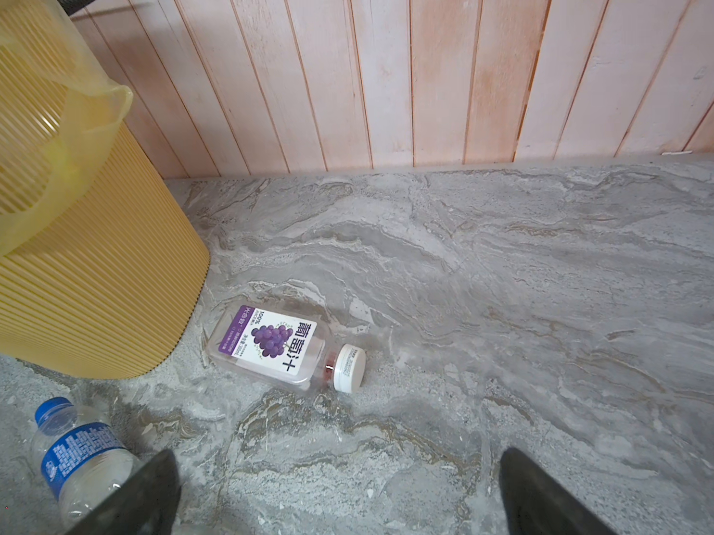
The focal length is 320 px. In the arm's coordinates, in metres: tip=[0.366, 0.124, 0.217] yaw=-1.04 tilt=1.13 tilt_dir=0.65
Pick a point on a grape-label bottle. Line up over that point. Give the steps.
Grape-label bottle: pixel (281, 347)
Going straight down, the gripper lands at: (395, 513)
Error right in the picture ≈ -0.092 m
Error up in the picture ≈ 0.124 m
Picture right, in the arm's axes = (cos(yaw), sin(yaw)) = (cos(-1.04), sin(-1.04)) = (0.506, -0.862)
Picture up, in the arm's axes = (-sin(yaw), cos(yaw)) = (0.862, 0.506)
Move = error right × picture right + error up × picture up = -0.092 × (0.506, -0.862) + 0.124 × (0.862, 0.506) = (0.060, 0.142) m
New position = tip + move = (0.366, 0.124) + (0.060, 0.142) = (0.426, 0.266) m
Distance to move = √(0.060² + 0.142²) = 0.154 m
Lined up before the move (within 0.02 m)? 0.154 ≥ 0.02, so no
